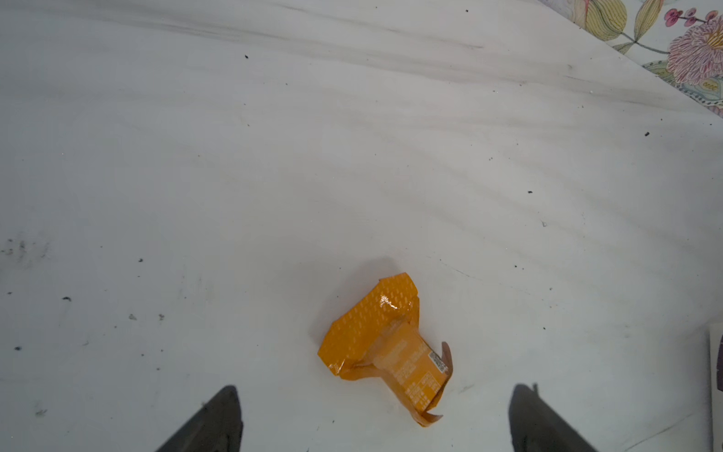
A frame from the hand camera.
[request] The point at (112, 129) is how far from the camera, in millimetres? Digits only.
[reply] 197
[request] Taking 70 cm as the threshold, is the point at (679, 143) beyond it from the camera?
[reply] No.
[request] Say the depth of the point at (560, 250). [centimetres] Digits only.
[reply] 25.4
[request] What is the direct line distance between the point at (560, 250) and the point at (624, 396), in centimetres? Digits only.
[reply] 11.2
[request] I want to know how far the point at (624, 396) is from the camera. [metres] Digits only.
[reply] 0.226
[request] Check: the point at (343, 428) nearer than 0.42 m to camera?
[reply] Yes.
